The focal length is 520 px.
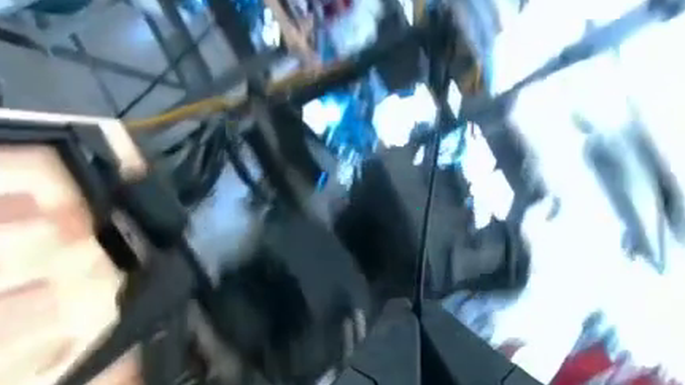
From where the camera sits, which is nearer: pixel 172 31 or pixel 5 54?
pixel 5 54

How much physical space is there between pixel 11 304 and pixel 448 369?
49.4 centimetres

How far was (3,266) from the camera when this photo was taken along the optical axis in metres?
0.47

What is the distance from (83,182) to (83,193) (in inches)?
0.54

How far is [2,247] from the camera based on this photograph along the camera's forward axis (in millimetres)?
481

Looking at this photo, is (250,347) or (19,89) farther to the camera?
(19,89)

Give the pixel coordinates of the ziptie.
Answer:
(423, 268)

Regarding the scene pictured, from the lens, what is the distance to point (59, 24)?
1.64 m

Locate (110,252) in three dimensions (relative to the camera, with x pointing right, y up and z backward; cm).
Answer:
(-27.6, -7.2, -62.5)

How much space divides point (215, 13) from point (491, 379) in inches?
120.79

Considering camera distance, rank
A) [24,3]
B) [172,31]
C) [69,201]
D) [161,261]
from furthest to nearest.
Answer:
1. [172,31]
2. [24,3]
3. [161,261]
4. [69,201]

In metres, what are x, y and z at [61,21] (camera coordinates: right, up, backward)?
(-0.844, 0.511, -1.633)

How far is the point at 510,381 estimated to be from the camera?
66 millimetres

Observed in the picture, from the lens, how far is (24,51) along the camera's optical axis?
2228 millimetres

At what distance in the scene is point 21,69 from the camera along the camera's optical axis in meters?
2.15

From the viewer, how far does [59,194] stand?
1.957ft

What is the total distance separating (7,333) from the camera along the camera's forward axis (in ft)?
1.43

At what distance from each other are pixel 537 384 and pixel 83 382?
516 mm
